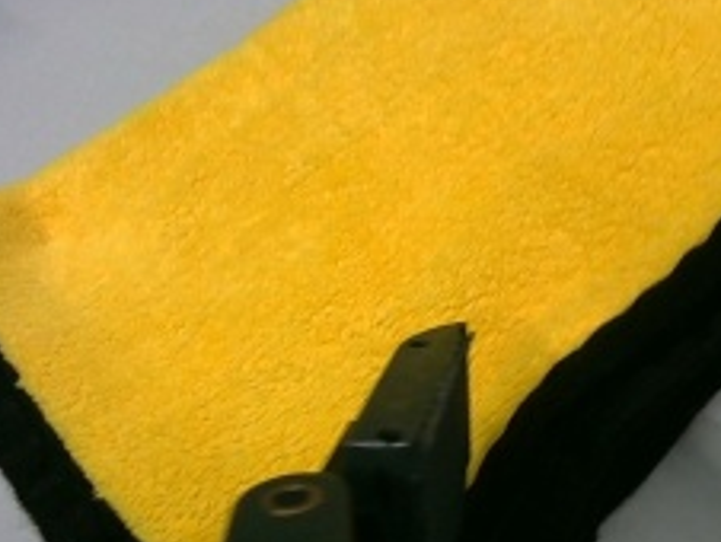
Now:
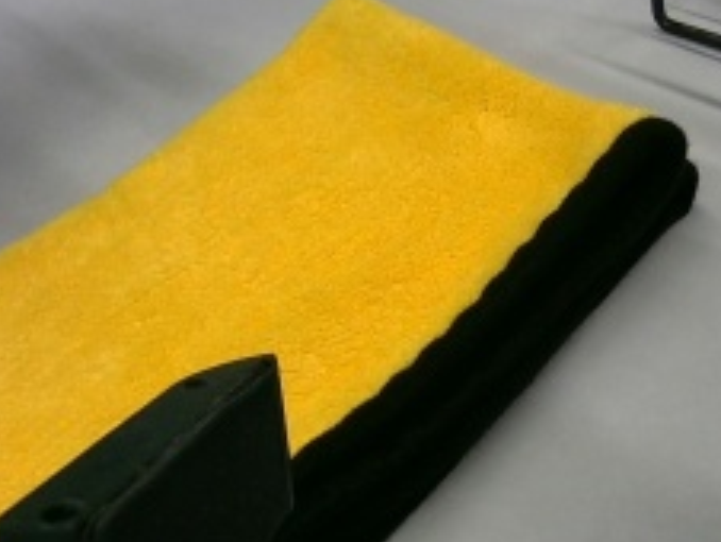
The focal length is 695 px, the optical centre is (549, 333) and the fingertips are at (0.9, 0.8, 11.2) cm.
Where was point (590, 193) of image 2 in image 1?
out of view
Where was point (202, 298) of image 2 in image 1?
[401, 164]
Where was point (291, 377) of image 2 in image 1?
[540, 256]
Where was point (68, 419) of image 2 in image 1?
[267, 303]
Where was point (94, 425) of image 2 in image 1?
[303, 312]
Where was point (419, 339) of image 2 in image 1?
[701, 211]
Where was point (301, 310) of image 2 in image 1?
[534, 179]
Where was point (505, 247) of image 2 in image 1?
out of view
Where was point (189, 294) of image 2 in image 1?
[384, 160]
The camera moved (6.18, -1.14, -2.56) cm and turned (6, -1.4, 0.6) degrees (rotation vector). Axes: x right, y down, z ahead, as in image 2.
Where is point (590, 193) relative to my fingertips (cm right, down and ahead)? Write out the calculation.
In image 1: out of view, so can't triangulate
Depth ~ 16.2 cm
Right of the camera = (x - centre x) * depth / focal length = (590 - 549) * 16.2 / 695 = 1.0 cm
Down from the camera = (y - centre y) * depth / focal length = (193 - 333) * 16.2 / 695 = -3.3 cm
From the fingertips = (right, down, depth) - fingertips = (1.0, -3.3, 16.2) - (0.9, 0.8, 11.2) = (0.1, -4.1, 5.0) cm
Between the fingers? no
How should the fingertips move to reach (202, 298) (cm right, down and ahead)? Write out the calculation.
In image 1: (401, 164)
Lens distortion: small
Without the rotation = (401, 164) rotated by (-6, 1.4, -0.6) degrees = (420, 241)
Disparity in x = 420 - 202 = 218 px
Pixels from centre = 420 - 549 = -129 px
Depth = (focal length * move right - pixels from centre * move ahead) / disparity = (695 * 6.18 - (-129) * (-2.56)) / 218 = (4295.1 - 330.24) / 218 = 3964.86 / 218 = 18.2 cm
Right of the camera = (x - centre x) * depth / focal length = (202 - 549) * 18.2 / 695 = -9.1 cm
Down from the camera = (y - centre y) * depth / focal length = (298 - 333) * 18.2 / 695 = -0.9 cm
From the fingertips = (right, down, depth) - fingertips = (-9.1, -0.9, 18.2) - (0.9, 0.8, 11.2) = (-10.0, -1.7, 7.0) cm
Between the fingers? no
